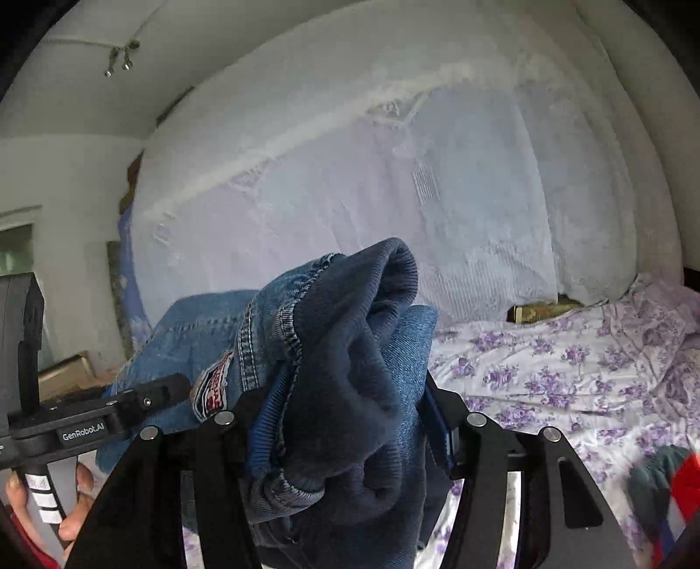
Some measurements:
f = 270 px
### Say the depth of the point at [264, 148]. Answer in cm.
66.3 centimetres.

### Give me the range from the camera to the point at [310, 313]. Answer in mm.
110 millimetres.

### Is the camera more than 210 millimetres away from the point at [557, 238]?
Yes.

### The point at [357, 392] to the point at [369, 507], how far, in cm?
4.6 centimetres.

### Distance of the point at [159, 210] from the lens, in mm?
828 millimetres.

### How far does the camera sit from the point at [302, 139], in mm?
621 millimetres.

